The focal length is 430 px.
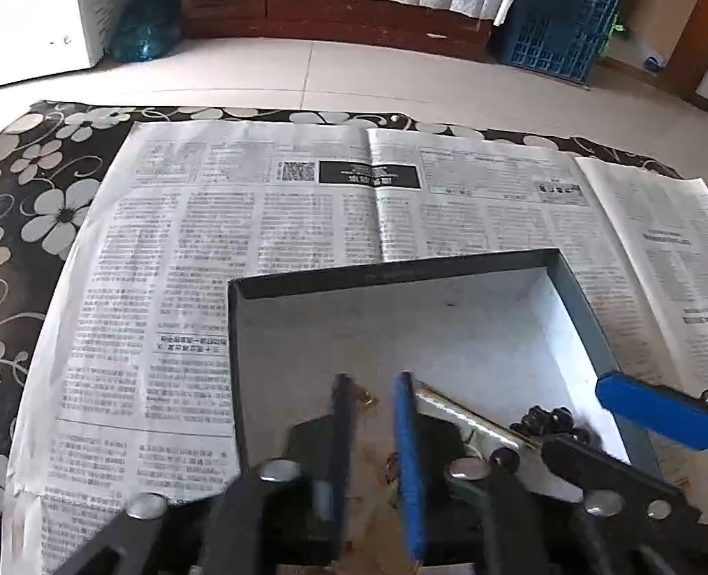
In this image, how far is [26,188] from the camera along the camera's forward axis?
0.25m

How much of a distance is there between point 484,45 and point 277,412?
158.1cm

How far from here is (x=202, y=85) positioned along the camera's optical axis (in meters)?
1.14

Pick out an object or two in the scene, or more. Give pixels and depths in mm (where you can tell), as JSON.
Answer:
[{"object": "thin gold necklace", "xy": [376, 525]}, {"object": "grey box", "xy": [397, 267], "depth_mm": 197}]

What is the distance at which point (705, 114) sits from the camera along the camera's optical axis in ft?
5.92

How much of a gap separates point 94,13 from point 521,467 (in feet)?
5.38

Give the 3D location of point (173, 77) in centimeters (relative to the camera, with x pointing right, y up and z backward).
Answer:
(-57.3, 65.6, -115.3)

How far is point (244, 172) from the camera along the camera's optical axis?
0.28 meters

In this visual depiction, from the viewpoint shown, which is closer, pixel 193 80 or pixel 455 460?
pixel 455 460

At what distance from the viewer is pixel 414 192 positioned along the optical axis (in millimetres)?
281

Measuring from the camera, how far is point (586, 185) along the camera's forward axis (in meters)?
0.32

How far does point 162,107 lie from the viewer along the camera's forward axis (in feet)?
1.05

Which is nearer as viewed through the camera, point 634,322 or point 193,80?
point 634,322

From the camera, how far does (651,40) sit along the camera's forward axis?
79.44 inches

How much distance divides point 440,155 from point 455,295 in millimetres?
137

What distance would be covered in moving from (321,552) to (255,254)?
0.19 metres

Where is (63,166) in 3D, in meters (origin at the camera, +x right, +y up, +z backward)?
(-0.224, 0.092, -0.267)

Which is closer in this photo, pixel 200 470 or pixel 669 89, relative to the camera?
pixel 200 470
